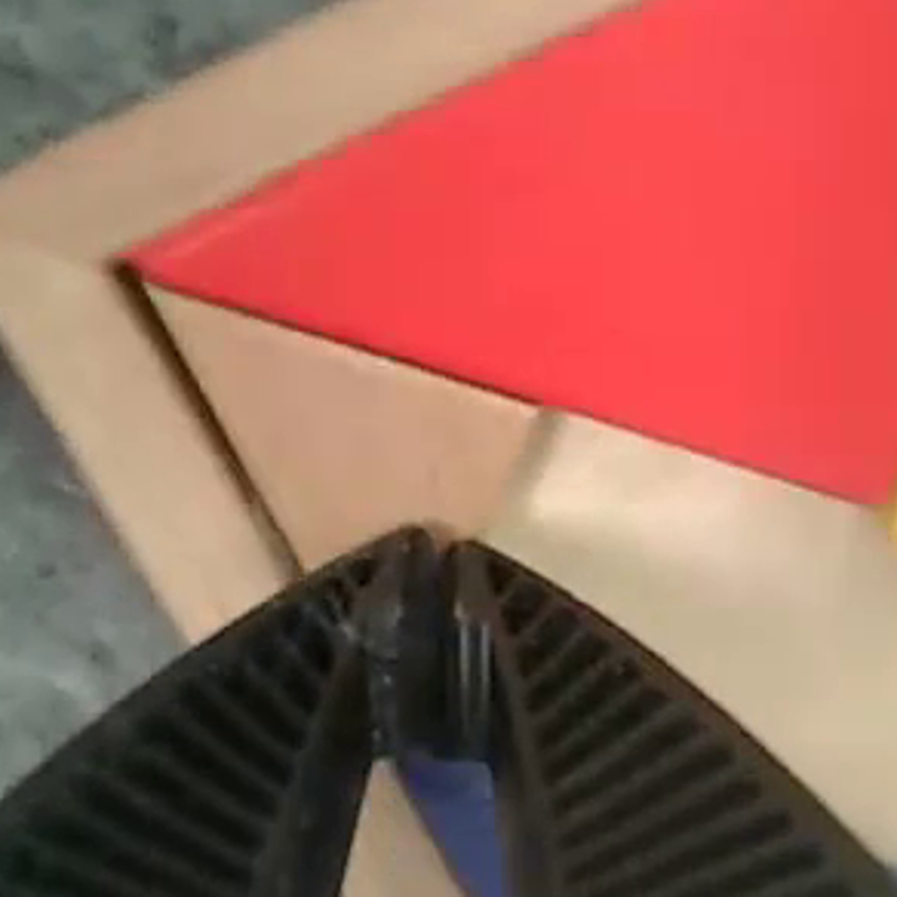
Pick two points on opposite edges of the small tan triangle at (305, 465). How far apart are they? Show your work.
Actual size ≈ 1.8 cm
Opposite edges: (284, 533), (343, 349)
Apparent size = √((343 − 284)² + (533 − 349)²) = 193 px
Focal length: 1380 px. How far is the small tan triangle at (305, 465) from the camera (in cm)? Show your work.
Distance from the camera = focal length × actual size / apparent size = 1380 × 1.8 / 193 = 12.9 cm
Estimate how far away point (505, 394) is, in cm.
12.3
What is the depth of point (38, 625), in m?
0.128
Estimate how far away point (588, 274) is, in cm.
11.9
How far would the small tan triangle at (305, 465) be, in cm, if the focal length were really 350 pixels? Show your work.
Distance from the camera = focal length × actual size / apparent size = 350 × 1.8 / 193 = 3.3 cm
